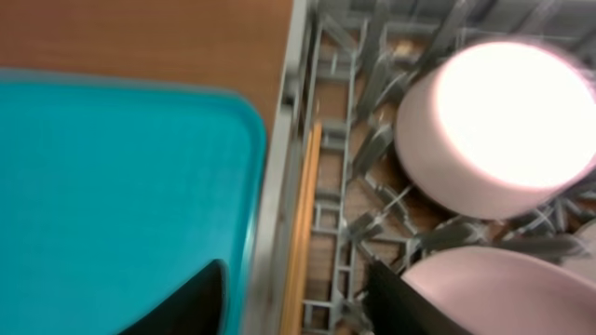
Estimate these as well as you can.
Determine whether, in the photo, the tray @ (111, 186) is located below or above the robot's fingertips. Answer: above
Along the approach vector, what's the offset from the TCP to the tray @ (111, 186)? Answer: about 161 millimetres
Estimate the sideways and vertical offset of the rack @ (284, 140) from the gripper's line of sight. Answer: 6 millimetres to the left / 15 millimetres up
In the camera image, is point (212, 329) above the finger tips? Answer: no
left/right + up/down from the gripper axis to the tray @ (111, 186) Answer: 164 millimetres to the left / 56 millimetres down
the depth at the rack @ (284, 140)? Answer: about 166 millimetres
